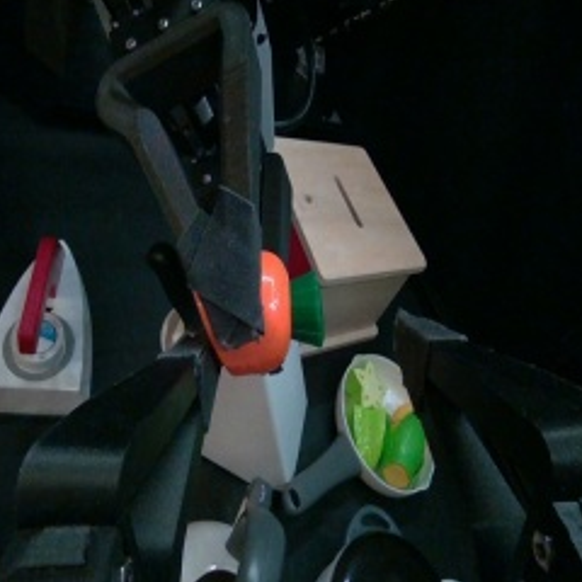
depth of the spot at column 66, row 357: 28 centimeters
depth of the spot at column 54, row 272: 29 centimeters
depth of the spot at column 42, row 173: 39 centimeters
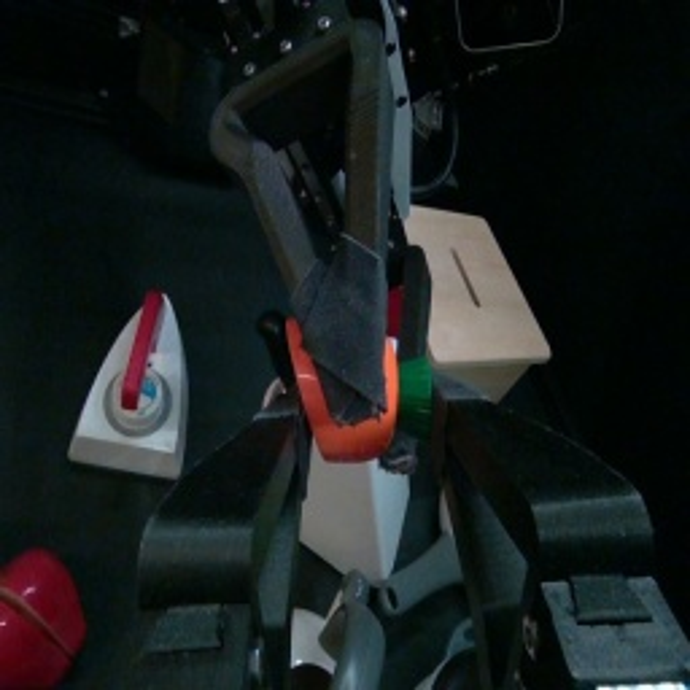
depth of the spot at column 128, row 588: 26 centimeters
depth of the spot at column 222, row 424: 34 centimeters
depth of the spot at column 39, row 521: 26 centimeters
